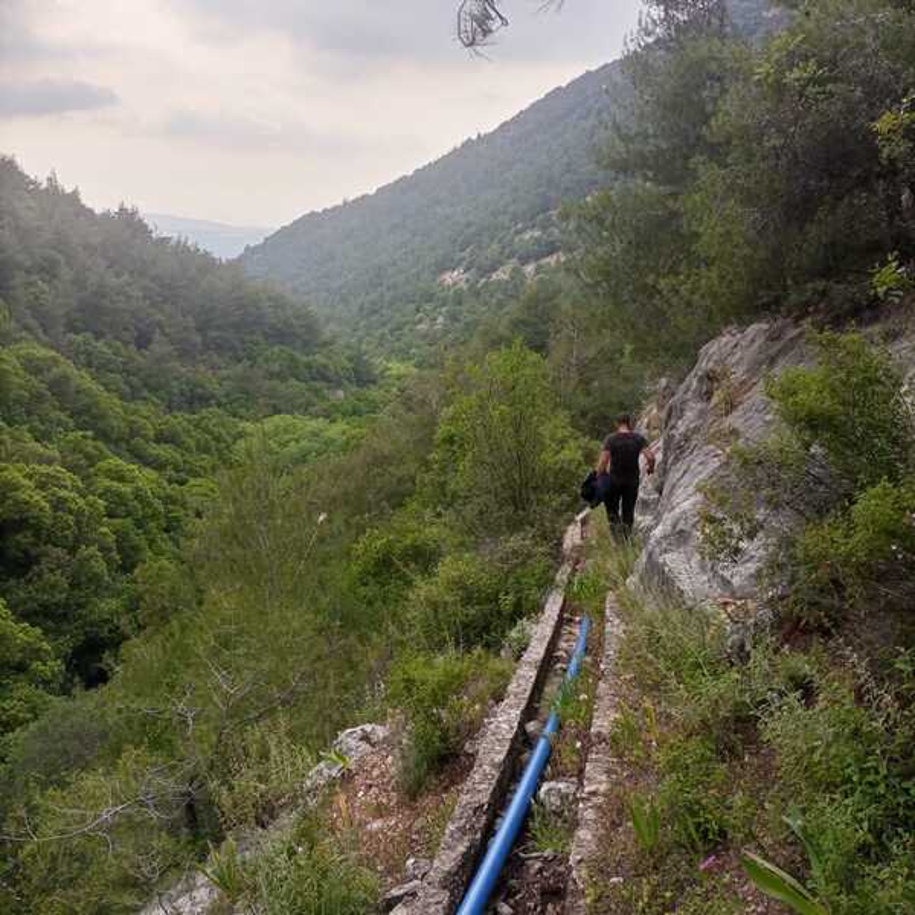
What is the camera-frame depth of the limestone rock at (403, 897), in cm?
435.9
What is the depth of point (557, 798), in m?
4.53
